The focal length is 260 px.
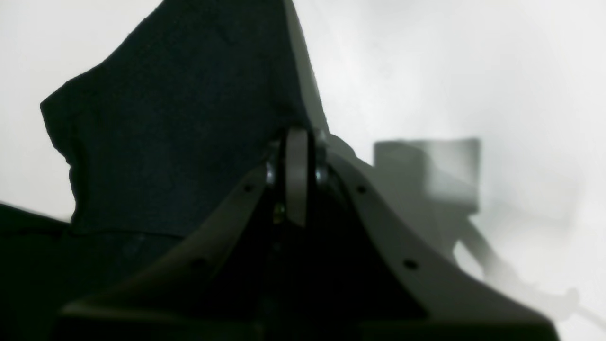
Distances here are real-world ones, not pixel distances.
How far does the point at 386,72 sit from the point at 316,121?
0.131 ft

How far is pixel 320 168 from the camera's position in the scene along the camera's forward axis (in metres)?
0.10

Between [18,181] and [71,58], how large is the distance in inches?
4.45

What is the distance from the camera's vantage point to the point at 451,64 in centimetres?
11.5

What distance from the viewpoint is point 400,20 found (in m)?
0.12

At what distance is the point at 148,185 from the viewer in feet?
0.51

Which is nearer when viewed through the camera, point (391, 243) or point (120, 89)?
point (391, 243)

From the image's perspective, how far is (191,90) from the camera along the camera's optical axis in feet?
0.46

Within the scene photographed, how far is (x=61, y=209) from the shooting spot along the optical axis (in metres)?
0.18

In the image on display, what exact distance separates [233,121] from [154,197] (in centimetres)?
7.1

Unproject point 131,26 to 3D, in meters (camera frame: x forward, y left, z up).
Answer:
(0.163, 0.109, 0.091)

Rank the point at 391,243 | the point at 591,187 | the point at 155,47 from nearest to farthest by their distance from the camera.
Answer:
the point at 391,243, the point at 591,187, the point at 155,47

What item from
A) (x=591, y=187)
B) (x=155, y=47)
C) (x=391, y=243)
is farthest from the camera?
(x=155, y=47)

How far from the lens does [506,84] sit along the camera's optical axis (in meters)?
0.11

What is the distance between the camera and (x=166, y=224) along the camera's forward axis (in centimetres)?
15.6

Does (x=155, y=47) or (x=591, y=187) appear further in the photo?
(x=155, y=47)

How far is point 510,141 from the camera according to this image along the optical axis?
4.36 inches

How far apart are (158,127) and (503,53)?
0.575 feet

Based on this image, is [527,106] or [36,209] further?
[36,209]

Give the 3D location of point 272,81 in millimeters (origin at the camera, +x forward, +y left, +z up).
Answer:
(127, 15, 44)

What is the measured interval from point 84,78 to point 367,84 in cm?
17.3

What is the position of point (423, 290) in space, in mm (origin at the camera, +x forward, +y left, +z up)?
(50, -23, -23)

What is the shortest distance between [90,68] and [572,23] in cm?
26.5
